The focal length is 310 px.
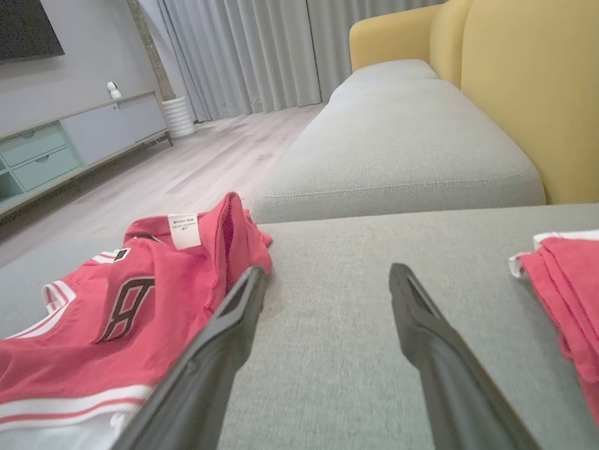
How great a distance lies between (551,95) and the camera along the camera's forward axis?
510 mm

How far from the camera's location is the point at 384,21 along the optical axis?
240.1 centimetres

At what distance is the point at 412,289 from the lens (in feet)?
0.29

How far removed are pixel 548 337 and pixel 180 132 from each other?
3.63 m

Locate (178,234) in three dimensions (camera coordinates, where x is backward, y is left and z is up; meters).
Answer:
(-0.290, 0.110, -0.009)

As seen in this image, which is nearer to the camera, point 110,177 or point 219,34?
point 110,177

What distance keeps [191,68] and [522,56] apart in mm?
3953

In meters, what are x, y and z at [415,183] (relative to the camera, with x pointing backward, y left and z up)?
(-0.538, -0.205, 0.073)

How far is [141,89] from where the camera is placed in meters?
3.25

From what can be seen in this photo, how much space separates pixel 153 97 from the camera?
289.5 centimetres

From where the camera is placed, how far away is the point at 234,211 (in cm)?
26.2

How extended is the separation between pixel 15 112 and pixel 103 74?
0.90m

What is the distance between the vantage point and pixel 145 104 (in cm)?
280.2

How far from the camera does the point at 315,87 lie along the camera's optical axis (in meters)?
3.59

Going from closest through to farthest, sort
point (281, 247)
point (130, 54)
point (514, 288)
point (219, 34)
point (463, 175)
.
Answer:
point (514, 288), point (281, 247), point (463, 175), point (130, 54), point (219, 34)

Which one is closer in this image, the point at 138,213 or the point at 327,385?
the point at 327,385

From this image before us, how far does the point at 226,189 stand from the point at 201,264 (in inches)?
58.79

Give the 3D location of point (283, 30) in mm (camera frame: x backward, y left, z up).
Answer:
(-3403, 163, 2048)

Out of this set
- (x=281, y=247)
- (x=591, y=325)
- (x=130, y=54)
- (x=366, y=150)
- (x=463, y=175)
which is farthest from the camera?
(x=130, y=54)

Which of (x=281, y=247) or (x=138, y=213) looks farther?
(x=138, y=213)

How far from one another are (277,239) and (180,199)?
1.50 m

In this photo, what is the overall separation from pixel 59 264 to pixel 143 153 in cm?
295.1

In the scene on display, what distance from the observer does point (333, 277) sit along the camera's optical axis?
0.28 metres
